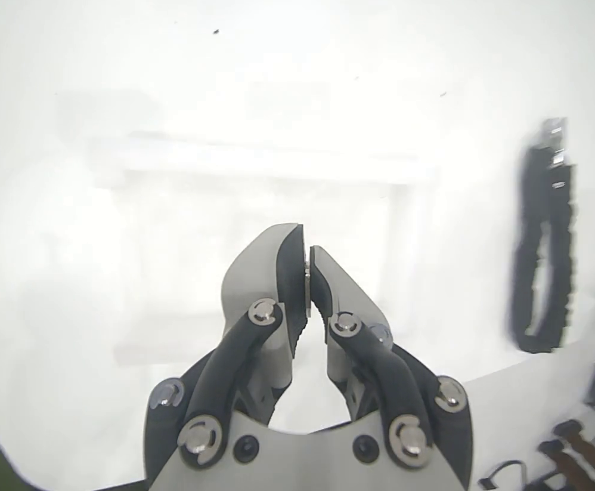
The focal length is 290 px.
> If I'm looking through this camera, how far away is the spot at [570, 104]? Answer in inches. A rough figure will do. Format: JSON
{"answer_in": 11}
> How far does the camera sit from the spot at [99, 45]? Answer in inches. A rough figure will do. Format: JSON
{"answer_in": 8}
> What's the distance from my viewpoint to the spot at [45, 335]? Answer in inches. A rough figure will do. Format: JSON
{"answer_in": 9}
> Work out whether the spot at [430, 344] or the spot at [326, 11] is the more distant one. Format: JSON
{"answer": "spot at [430, 344]"}
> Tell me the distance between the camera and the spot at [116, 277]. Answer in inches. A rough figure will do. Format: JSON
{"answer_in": 9}
